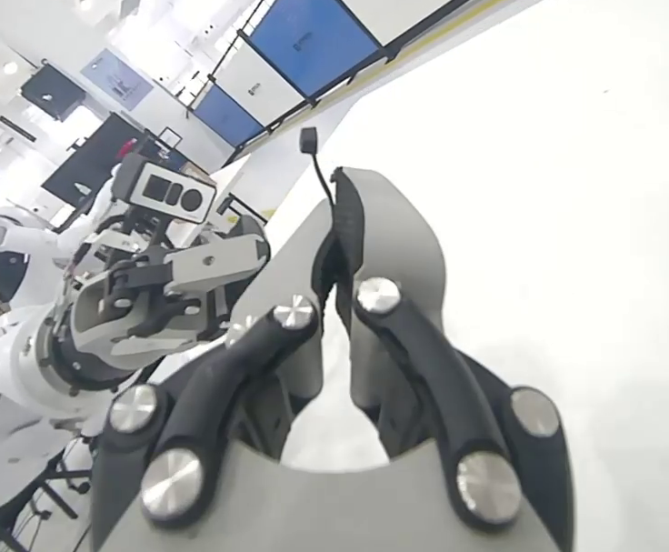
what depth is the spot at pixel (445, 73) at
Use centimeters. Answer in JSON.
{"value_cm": 50.8}
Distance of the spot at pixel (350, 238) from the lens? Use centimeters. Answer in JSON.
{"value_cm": 10.8}
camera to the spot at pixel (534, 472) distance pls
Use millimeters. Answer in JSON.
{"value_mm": 66}
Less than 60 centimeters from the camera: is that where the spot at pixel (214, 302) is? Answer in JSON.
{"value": true}
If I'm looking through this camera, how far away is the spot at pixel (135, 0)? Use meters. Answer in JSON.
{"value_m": 4.444}
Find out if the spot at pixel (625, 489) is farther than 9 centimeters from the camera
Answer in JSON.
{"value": true}
